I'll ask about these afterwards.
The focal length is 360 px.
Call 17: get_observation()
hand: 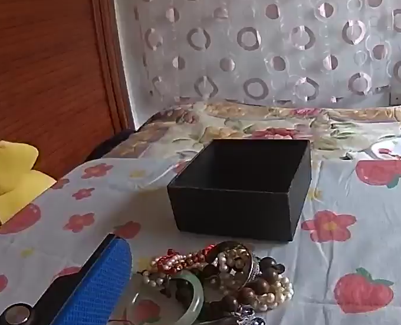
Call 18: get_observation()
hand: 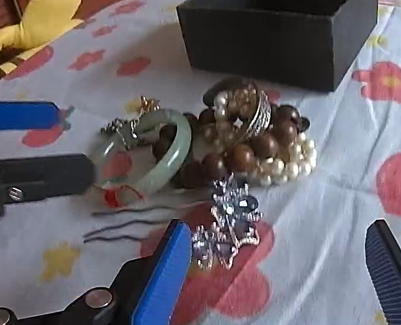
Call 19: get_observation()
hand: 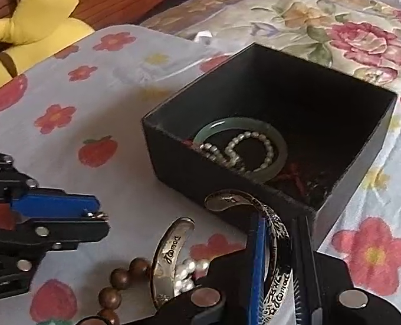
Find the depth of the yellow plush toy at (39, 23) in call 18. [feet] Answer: 2.2 feet
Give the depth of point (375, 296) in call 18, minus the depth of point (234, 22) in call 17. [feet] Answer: -6.5 feet
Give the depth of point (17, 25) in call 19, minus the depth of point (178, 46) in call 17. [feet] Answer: -5.5 feet
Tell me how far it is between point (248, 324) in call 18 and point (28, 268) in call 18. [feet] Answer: 0.4 feet
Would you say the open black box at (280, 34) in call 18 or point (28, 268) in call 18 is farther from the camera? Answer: the open black box at (280, 34) in call 18
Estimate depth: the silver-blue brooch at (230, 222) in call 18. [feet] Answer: 0.5 feet
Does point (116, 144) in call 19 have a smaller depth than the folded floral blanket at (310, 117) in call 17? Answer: yes
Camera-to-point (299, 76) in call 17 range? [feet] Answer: 7.0 feet
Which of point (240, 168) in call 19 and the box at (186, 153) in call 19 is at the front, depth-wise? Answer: the box at (186, 153) in call 19
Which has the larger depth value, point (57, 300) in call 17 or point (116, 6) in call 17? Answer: point (116, 6) in call 17
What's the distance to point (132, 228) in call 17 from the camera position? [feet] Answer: 1.4 feet
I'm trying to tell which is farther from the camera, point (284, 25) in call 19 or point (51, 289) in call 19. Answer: point (284, 25) in call 19
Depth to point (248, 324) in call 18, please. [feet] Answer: 0.5 feet
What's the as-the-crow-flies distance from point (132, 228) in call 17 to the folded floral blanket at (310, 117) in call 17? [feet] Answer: 3.7 feet
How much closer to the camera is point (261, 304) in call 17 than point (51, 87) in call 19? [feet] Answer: 0.4 feet
